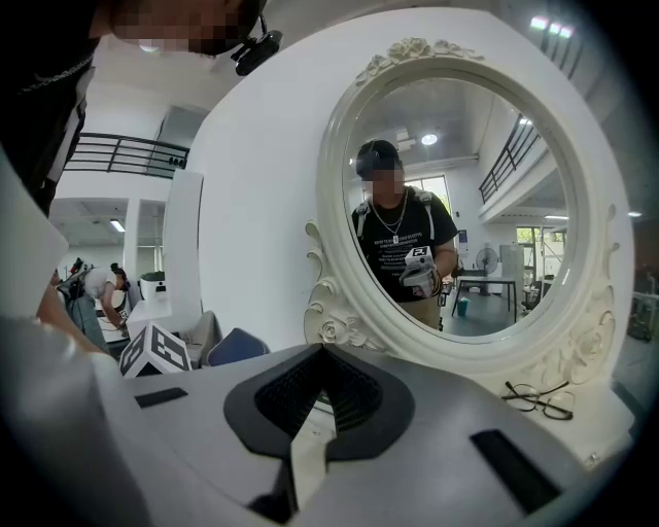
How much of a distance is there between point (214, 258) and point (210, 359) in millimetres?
530

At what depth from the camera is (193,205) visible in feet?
3.187

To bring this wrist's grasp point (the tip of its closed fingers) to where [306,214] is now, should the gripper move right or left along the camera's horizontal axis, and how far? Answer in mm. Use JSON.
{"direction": "left", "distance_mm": 42}

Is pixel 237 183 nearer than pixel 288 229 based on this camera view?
No

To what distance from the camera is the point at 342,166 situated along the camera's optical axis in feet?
0.942

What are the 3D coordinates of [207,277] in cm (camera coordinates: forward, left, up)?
(87.5, 77.4, -7.5)

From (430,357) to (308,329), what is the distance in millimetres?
253

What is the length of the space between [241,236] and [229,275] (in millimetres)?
219

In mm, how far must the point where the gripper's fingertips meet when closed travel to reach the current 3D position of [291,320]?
360

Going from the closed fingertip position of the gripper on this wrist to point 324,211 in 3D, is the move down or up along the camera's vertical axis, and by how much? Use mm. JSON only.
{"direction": "up", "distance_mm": 159}

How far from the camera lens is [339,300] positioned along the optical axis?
29.5 centimetres

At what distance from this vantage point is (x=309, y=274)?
0.385m

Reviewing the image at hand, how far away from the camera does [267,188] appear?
18.35 inches

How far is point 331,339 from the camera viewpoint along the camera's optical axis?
296 mm

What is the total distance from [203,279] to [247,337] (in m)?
0.663

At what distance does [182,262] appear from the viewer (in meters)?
0.925

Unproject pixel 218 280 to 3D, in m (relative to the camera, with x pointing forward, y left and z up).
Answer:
(0.748, 0.581, -0.079)

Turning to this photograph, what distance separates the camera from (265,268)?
48.9cm

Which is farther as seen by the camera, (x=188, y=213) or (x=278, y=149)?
(x=188, y=213)

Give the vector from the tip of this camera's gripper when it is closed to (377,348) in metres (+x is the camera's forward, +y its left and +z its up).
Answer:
(0.150, -0.101, -0.097)

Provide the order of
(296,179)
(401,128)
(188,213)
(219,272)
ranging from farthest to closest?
(188,213)
(219,272)
(296,179)
(401,128)

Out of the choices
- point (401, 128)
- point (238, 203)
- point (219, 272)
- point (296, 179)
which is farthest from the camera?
point (219, 272)

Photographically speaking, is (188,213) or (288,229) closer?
(288,229)

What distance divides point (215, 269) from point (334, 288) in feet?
2.592

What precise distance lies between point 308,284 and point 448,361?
330 millimetres

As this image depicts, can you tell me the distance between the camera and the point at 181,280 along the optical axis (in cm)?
91.4

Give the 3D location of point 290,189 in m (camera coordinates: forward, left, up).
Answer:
(0.404, 0.098, 0.213)
